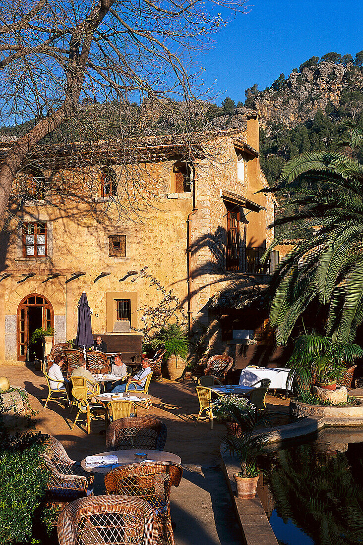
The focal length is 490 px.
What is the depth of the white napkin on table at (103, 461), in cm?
533.0
